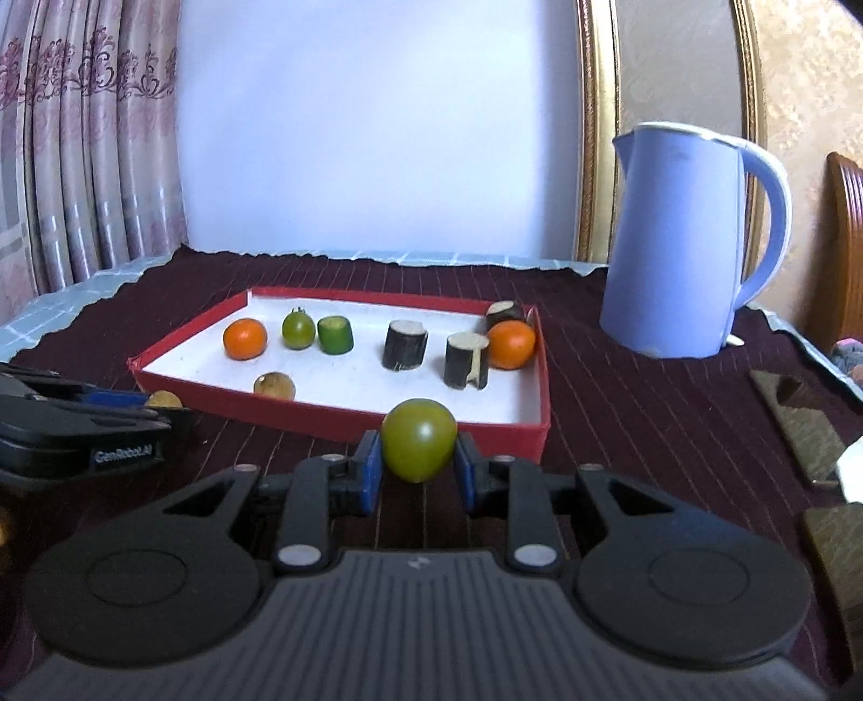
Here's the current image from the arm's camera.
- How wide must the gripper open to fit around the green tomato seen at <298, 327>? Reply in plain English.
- The width of the green tomato seen at <298, 327> is 32 mm.
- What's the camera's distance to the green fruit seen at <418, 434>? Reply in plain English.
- The green fruit seen at <418, 434> appears at a camera distance of 133 mm.
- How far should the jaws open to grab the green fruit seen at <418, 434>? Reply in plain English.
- From the image, the width of the green fruit seen at <418, 434> is estimated at 29 mm.
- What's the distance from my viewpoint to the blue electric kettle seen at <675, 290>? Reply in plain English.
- Measured from the camera, the blue electric kettle seen at <675, 290> is 321 mm away.
